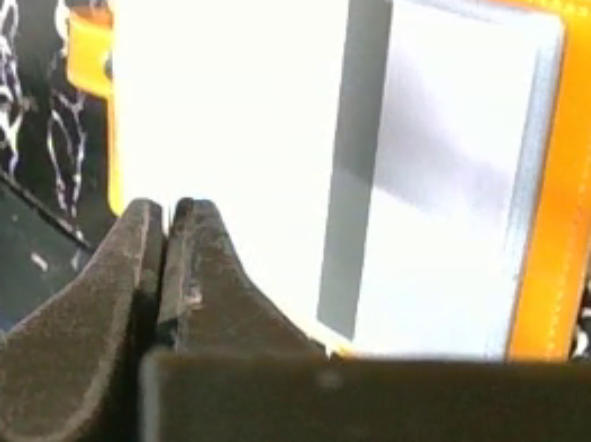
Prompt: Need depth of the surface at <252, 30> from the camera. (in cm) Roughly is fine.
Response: 24 cm

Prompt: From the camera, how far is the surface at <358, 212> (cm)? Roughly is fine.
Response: 23 cm

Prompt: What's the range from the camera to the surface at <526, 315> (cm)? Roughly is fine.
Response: 21 cm

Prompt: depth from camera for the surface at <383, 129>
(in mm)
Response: 218 mm

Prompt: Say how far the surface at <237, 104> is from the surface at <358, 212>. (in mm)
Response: 44 mm

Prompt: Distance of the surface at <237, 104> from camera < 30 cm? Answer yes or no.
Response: yes

